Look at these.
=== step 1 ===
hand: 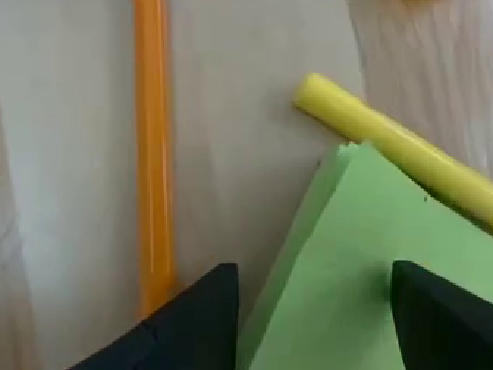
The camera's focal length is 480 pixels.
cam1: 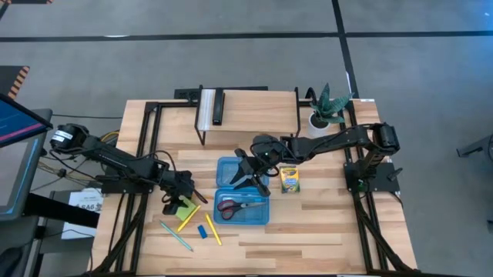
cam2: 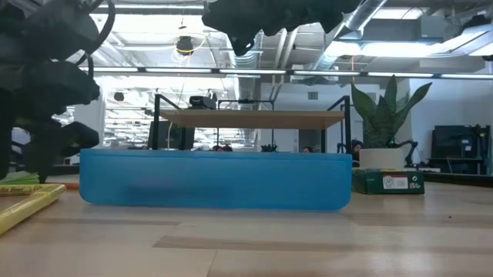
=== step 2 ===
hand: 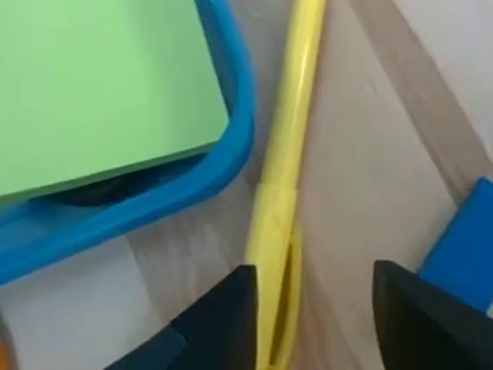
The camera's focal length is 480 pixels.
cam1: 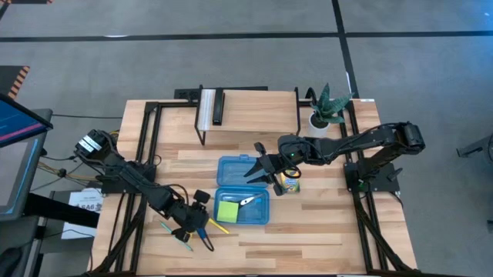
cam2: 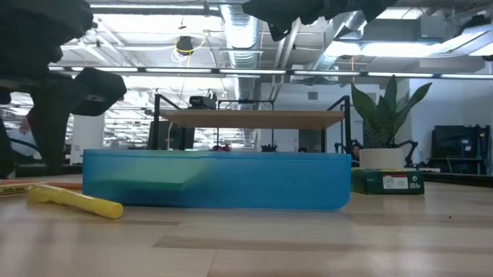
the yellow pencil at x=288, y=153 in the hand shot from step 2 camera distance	13 centimetres
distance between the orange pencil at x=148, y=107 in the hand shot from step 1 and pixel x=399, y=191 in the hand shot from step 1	6 centimetres
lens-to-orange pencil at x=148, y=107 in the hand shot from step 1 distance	11 centimetres
